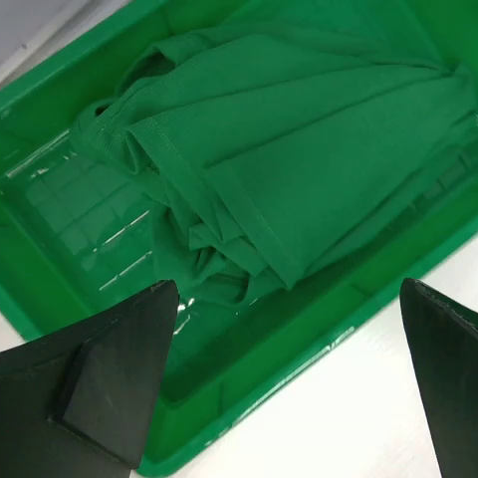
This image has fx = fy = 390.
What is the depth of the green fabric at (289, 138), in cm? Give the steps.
Actual span ≈ 18.5 cm
Edge pixels: (218, 27), (359, 247)
Span in pixels = sqrt((359 - 218)^2 + (247 - 27)^2) = 261 px
Depth = focal length * actual span / span in pixels = 390 * 18.5 / 261 = 27.6 cm
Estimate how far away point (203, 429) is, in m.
0.24
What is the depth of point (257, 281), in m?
0.28
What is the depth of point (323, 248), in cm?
28.4
